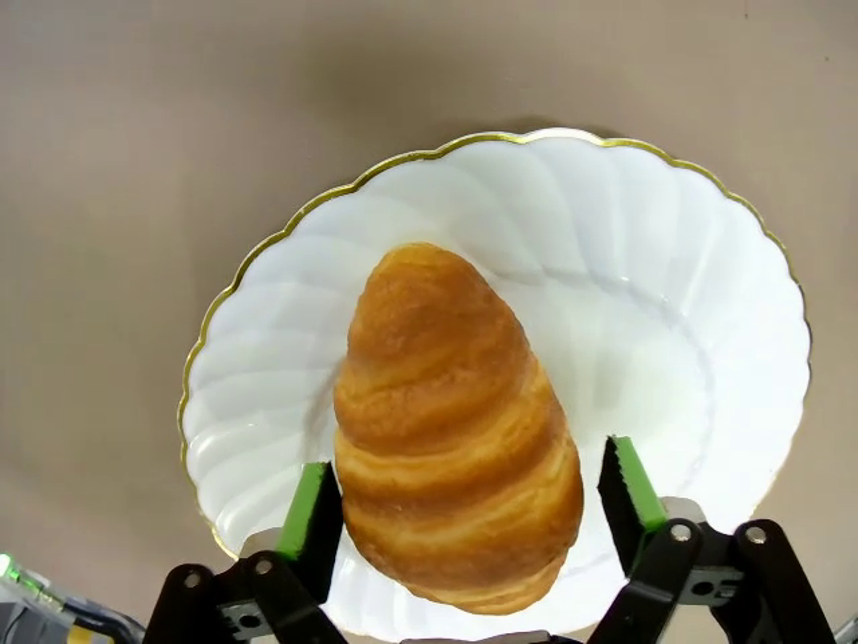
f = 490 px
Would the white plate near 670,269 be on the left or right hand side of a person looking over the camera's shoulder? right
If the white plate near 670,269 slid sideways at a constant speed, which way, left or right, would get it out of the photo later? left
